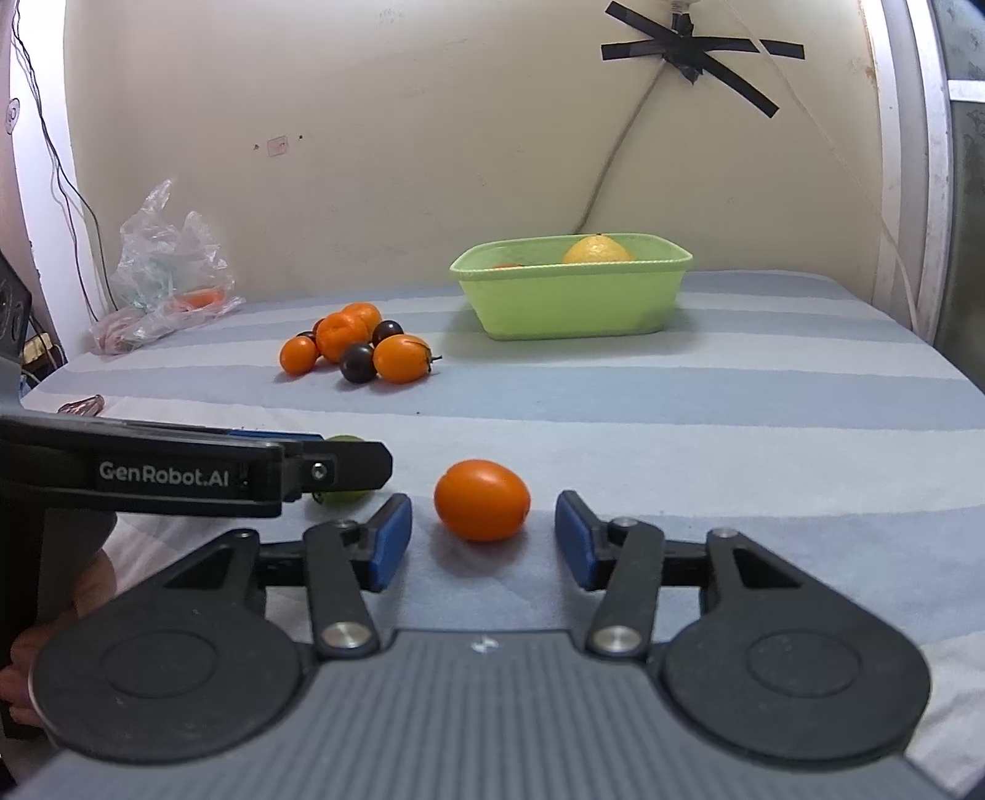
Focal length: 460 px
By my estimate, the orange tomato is 155 mm from the camera.
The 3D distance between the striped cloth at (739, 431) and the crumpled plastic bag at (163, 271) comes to 745 mm.
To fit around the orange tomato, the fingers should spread 35 mm.
